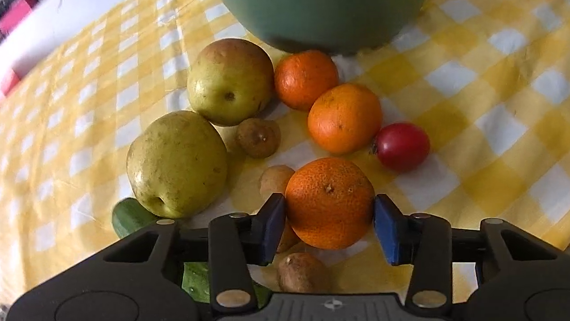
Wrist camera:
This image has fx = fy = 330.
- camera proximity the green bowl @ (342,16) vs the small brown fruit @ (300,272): The small brown fruit
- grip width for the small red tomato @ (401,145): 0.03 m
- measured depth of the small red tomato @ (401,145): 0.18 m
